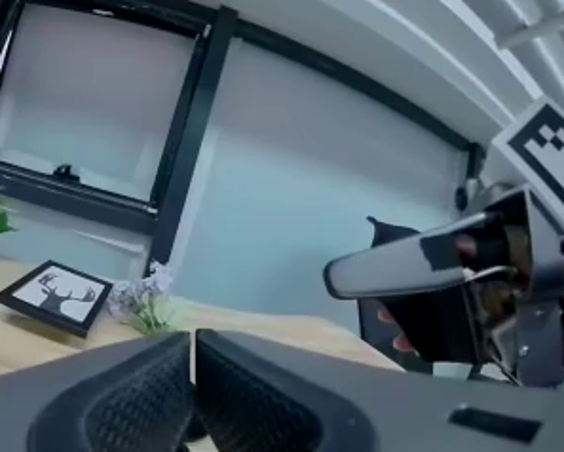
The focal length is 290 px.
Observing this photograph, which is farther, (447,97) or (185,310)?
(447,97)

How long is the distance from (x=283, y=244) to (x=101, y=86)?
103.6 cm

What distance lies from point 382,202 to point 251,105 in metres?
0.839

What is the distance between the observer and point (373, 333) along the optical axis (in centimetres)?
99.7

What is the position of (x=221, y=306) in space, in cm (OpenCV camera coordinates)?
(-25.1, 35.4, 121.1)

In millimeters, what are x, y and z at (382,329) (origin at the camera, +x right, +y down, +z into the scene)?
(364, 362, 1026)

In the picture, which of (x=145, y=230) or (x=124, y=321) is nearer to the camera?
(x=124, y=321)

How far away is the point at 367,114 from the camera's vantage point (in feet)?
4.628

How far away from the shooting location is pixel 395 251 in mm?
174

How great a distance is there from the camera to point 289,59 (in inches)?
46.78

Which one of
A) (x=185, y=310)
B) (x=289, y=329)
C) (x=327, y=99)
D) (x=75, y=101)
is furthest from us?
(x=327, y=99)

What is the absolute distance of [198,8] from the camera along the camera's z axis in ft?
3.056

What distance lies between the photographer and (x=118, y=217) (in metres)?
0.901

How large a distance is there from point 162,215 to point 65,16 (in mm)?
952

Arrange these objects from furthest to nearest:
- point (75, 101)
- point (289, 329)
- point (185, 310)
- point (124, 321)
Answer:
point (75, 101) → point (289, 329) → point (185, 310) → point (124, 321)

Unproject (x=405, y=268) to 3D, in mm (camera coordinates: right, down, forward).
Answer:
(72, 25, 170)

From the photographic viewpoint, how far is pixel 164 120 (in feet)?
3.418

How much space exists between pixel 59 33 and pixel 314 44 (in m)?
1.099

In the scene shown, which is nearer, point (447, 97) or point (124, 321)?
point (124, 321)

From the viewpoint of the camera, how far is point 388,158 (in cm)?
151.1

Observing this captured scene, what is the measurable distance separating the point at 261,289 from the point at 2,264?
40.14 inches

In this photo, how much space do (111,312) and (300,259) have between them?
952 millimetres

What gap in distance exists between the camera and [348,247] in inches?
57.65
